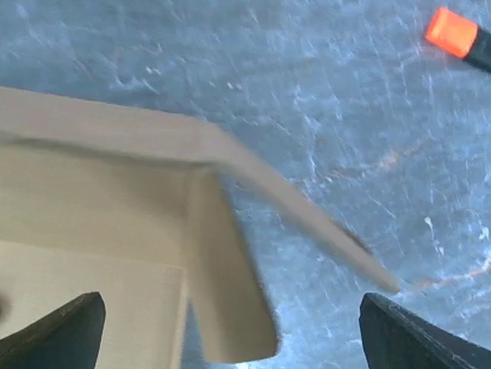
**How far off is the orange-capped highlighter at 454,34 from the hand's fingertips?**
approx. 0.315 meters

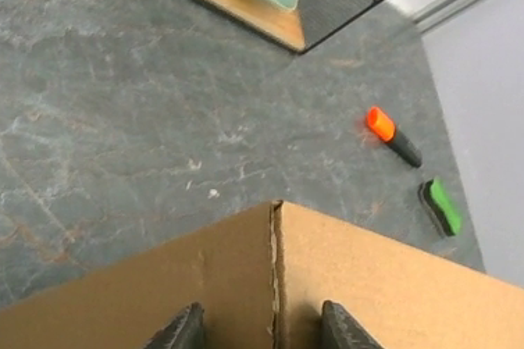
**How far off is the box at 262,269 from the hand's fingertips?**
approx. 0.014 meters

